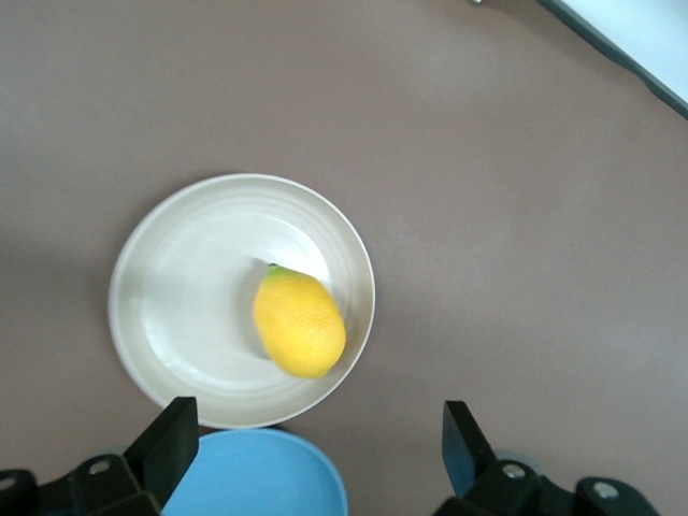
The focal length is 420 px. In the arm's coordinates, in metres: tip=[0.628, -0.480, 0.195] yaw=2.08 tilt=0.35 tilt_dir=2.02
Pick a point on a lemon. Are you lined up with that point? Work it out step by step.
Lemon: pixel (298, 323)
Spot straight below the gripper: (264, 330)
Error right in the picture ≈ 0.022 m
Error up in the picture ≈ 0.007 m
Picture right, in the arm's axes = (cos(yaw), sin(yaw)) = (cos(2.08), sin(2.08)) = (-0.487, 0.873)
Picture up, in the arm's axes = (-sin(yaw), cos(yaw)) = (-0.873, -0.487)
Move = error right × picture right + error up × picture up = 0.022 × (-0.487, 0.873) + 0.007 × (-0.873, -0.487) = (-0.017, 0.016) m
Target = tip + move = (0.628, -0.480) + (-0.017, 0.016) = (0.611, -0.464) m
Distance to move = √((-0.017)² + 0.016²) = 0.023 m
Lined up (within 0.02 m)? 0.023 ≥ 0.02, so no
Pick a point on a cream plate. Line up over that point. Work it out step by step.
Cream plate: pixel (182, 323)
Spot straight below the gripper: (264, 330)
Error right in the picture ≈ -0.056 m
Error up in the picture ≈ 0.002 m
Picture right, in the arm's axes = (cos(yaw), sin(yaw)) = (cos(2.08), sin(2.08)) = (-0.487, 0.873)
Picture up, in the arm's axes = (-sin(yaw), cos(yaw)) = (-0.873, -0.487)
Move = error right × picture right + error up × picture up = -0.056 × (-0.487, 0.873) + 0.002 × (-0.873, -0.487) = (0.026, -0.050) m
Target = tip + move = (0.628, -0.480) + (0.026, -0.050) = (0.654, -0.530) m
Distance to move = √(0.026² + (-0.050)²) = 0.056 m
Already lined up (within 0.02 m)? 0.056 ≥ 0.02, so no
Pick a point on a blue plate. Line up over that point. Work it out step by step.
Blue plate: pixel (257, 477)
Spot straight below the gripper: (264, 330)
Error right in the picture ≈ -0.004 m
Error up in the picture ≈ -0.137 m
Picture right, in the arm's axes = (cos(yaw), sin(yaw)) = (cos(2.08), sin(2.08)) = (-0.487, 0.873)
Picture up, in the arm's axes = (-sin(yaw), cos(yaw)) = (-0.873, -0.487)
Move = error right × picture right + error up × picture up = -0.004 × (-0.487, 0.873) + (-0.137) × (-0.873, -0.487) = (0.122, 0.063) m
Target = tip + move = (0.628, -0.480) + (0.122, 0.063) = (0.750, -0.417) m
Distance to move = √(0.122² + 0.063²) = 0.137 m
Already lined up (within 0.02 m)? 0.137 ≥ 0.02, so no
